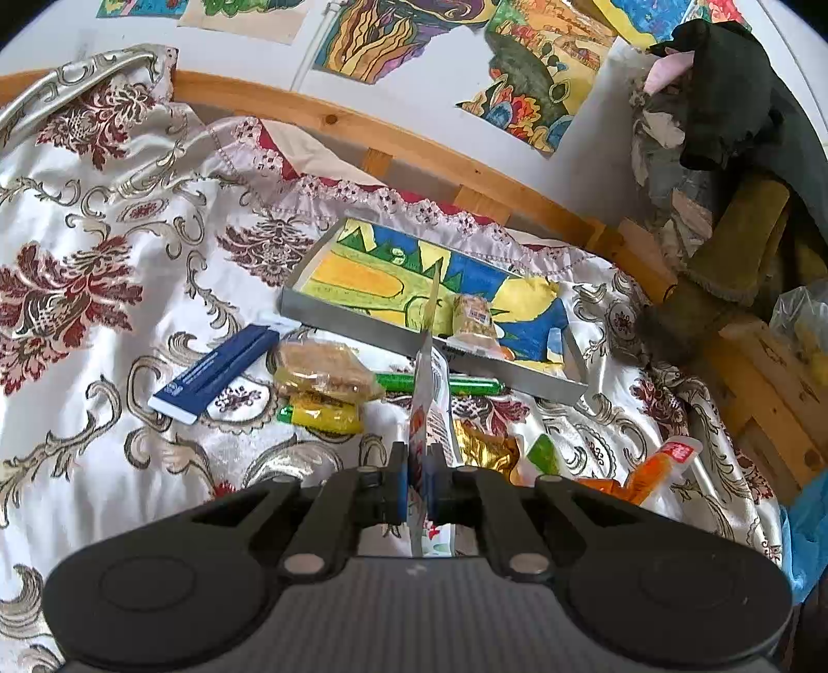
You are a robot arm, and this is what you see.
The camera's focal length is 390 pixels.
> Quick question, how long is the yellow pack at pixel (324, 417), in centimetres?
5.3 centimetres
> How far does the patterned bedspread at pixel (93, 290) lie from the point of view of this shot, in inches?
8.8 inches
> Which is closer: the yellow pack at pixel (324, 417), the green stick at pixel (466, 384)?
The yellow pack
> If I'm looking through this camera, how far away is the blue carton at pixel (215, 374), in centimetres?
26.7 centimetres
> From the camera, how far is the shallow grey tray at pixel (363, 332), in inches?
15.3 inches
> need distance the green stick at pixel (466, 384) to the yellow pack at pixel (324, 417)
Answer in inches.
6.3 inches
